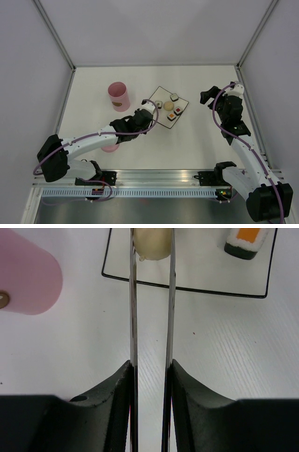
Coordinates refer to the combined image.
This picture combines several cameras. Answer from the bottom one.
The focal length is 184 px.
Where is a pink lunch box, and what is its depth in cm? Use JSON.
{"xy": [28, 279], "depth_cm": 21.8}
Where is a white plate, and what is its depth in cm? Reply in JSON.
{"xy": [187, 289], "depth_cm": 24.8}
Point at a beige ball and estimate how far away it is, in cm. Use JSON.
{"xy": [152, 244], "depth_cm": 14.5}
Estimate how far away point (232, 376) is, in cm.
25.0
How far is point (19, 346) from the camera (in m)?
0.293
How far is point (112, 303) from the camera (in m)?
0.270
